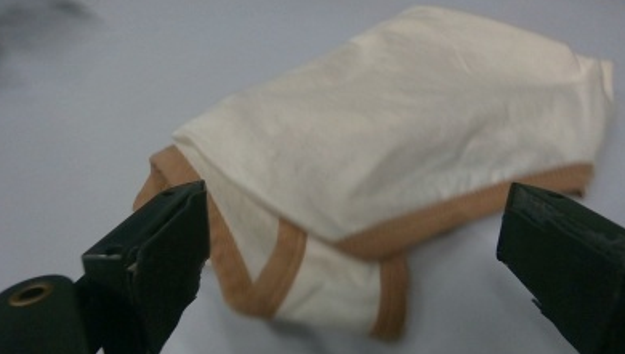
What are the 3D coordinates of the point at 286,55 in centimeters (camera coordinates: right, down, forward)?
(-1.9, -9.0, 25.9)

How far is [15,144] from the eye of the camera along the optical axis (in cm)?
21.9

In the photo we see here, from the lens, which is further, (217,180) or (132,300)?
(217,180)

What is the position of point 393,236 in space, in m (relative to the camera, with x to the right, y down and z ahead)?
(0.035, 0.026, 0.150)

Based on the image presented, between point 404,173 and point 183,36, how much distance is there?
0.227 meters

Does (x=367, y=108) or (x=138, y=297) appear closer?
(x=138, y=297)

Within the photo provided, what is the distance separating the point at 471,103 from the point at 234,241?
0.485ft

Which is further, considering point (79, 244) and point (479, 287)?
point (79, 244)

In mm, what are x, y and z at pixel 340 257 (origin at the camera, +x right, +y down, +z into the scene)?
(12, 34, 146)

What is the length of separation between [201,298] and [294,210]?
0.054 meters

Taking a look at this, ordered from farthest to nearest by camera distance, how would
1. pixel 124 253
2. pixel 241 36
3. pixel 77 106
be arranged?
pixel 241 36 → pixel 77 106 → pixel 124 253

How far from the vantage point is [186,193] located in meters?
0.084

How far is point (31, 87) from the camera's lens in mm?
262

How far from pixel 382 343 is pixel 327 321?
0.022 meters

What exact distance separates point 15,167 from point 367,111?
0.682 ft

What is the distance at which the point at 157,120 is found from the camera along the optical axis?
0.222 meters

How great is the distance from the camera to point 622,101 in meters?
0.200

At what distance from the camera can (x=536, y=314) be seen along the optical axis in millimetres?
130

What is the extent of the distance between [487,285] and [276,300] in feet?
0.281

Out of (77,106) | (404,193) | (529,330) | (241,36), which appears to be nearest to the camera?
(529,330)

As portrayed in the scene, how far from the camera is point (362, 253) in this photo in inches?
5.70

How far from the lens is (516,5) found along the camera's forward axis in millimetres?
281

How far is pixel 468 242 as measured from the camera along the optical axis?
0.152 meters
